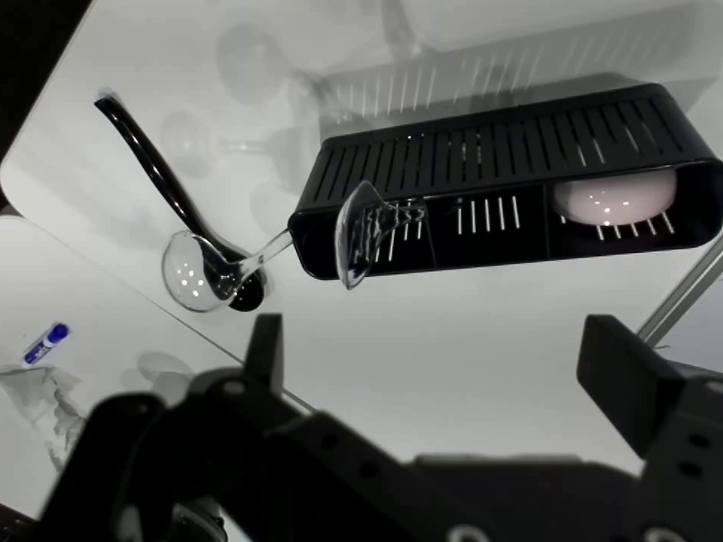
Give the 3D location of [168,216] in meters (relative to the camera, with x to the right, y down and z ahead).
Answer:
(-0.191, -0.054, 0.535)

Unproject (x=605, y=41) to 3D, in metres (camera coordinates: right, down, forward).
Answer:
(0.164, -0.155, 0.385)

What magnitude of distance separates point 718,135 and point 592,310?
0.194m

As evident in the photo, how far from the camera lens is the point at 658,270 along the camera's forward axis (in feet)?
1.673

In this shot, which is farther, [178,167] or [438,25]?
[178,167]

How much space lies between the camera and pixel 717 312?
0.535 meters

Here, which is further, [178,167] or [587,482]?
[178,167]

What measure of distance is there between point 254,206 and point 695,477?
0.464 metres

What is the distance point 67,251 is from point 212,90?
287mm

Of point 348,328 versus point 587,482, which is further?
point 348,328

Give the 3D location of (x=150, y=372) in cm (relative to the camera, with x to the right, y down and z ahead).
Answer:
(-29.0, 13.9, 73.9)

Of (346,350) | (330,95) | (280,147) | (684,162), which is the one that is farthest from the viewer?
(346,350)

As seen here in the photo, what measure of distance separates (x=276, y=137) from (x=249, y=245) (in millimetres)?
130

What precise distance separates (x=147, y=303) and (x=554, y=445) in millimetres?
535

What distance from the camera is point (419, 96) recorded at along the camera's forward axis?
0.425 m

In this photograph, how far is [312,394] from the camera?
718 mm

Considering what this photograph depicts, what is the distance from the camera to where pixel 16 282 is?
25.44 inches

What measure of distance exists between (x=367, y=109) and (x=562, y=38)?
0.144m

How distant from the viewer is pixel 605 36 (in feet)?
1.260

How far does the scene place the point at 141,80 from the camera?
44.2 centimetres

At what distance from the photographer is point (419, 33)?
395mm

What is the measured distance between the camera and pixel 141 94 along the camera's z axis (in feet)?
1.477

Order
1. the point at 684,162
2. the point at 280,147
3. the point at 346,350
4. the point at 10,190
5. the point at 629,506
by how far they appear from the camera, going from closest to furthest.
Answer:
the point at 629,506 → the point at 684,162 → the point at 280,147 → the point at 10,190 → the point at 346,350
